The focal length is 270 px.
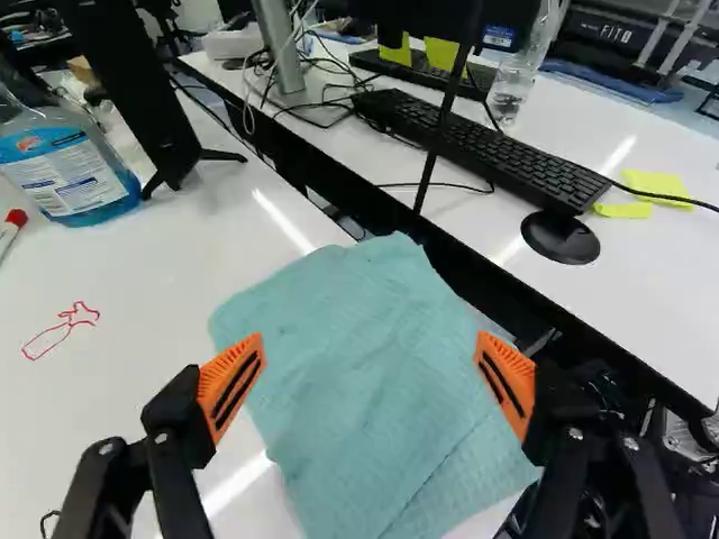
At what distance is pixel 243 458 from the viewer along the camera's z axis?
0.20m

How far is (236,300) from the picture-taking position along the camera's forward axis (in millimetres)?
259

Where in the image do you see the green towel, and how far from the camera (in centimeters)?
[360, 358], 22.0 centimeters

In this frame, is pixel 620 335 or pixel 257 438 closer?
pixel 257 438

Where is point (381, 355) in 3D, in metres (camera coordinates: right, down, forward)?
(0.009, 0.062, 0.221)

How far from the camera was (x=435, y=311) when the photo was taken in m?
0.25

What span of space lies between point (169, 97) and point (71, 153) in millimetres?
124

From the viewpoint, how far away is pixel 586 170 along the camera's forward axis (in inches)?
15.44

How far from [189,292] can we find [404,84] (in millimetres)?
623

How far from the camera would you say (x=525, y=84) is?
1.439ft

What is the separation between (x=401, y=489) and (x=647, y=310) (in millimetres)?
300

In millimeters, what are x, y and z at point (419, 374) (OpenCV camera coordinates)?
(39, 75, 213)

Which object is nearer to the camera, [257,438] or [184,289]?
[257,438]

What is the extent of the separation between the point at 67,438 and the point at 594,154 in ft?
2.43

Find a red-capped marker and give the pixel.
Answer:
(12, 229)

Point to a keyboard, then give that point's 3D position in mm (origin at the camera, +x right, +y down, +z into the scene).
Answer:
[484,146], at (169, -198, 396)

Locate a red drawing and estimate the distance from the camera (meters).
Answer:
(62, 329), 0.257 meters

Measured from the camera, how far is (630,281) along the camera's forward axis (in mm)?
291

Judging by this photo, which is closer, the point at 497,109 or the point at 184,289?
the point at 184,289

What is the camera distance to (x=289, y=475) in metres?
0.18

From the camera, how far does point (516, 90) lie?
1.455ft
